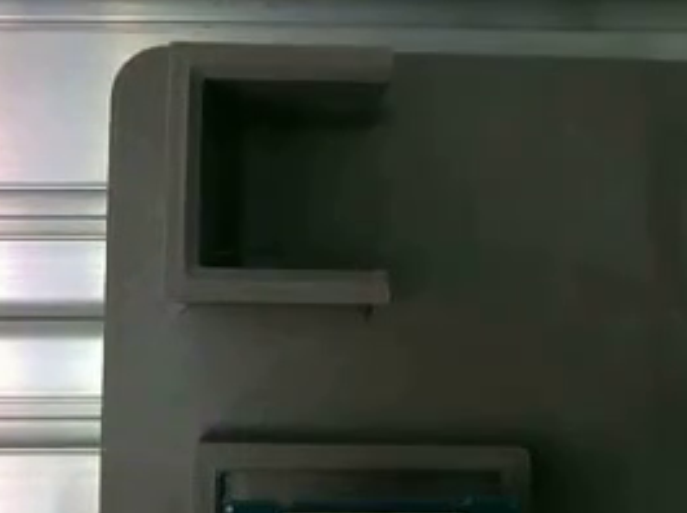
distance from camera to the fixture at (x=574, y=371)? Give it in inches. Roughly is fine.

Around 7 in.

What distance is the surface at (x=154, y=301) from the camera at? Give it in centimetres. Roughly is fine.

Roughly 19 cm from the viewpoint.

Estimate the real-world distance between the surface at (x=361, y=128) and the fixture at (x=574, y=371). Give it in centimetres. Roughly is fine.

roughly 6 cm

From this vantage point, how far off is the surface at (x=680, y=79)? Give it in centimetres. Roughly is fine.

That's 19 cm.

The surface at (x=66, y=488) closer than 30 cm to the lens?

yes

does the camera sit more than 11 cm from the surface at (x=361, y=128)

yes

